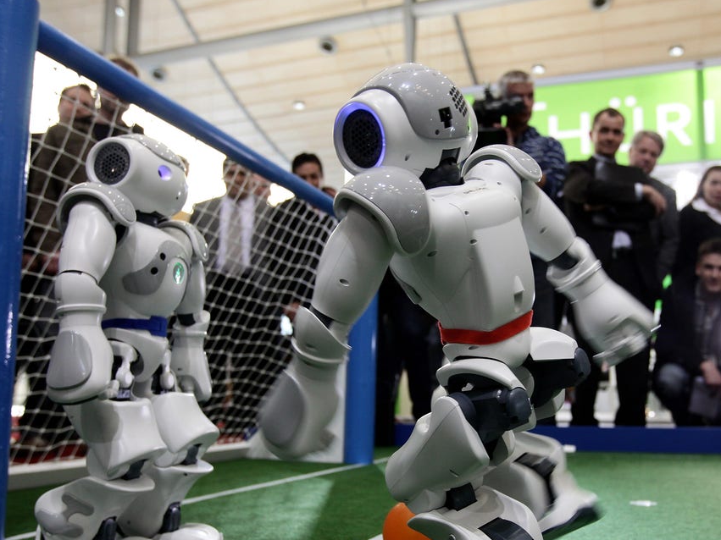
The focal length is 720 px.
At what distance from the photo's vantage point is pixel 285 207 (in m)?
3.69

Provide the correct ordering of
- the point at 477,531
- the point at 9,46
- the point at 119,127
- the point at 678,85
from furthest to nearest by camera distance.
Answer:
1. the point at 678,85
2. the point at 119,127
3. the point at 9,46
4. the point at 477,531

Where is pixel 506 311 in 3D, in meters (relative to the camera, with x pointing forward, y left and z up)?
(1.27, -0.26, -0.07)

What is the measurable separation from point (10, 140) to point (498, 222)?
1230 millimetres

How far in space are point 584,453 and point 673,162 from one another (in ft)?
8.13

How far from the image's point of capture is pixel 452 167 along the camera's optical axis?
1367 millimetres

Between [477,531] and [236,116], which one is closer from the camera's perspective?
[477,531]

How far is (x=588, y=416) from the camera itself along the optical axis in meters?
3.87

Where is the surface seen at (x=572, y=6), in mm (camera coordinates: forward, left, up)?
(8536, -2582, 3218)

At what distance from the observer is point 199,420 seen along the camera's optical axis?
164 cm

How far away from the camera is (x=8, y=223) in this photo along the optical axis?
5.84 feet

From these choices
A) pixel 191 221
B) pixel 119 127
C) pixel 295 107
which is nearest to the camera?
pixel 119 127

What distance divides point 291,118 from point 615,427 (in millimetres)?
8470

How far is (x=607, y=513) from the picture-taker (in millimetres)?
2118

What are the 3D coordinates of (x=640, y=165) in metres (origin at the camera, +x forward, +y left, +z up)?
(3.93, -1.58, 0.59)

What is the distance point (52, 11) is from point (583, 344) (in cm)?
804

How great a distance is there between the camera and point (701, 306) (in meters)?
3.84

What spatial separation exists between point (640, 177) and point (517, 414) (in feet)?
8.83

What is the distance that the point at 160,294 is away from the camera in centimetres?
163

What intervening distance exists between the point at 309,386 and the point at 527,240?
0.56m

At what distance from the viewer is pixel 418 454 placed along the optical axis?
47.7 inches

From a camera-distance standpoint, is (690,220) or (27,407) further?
(690,220)

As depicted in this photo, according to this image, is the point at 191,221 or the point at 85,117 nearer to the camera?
the point at 85,117
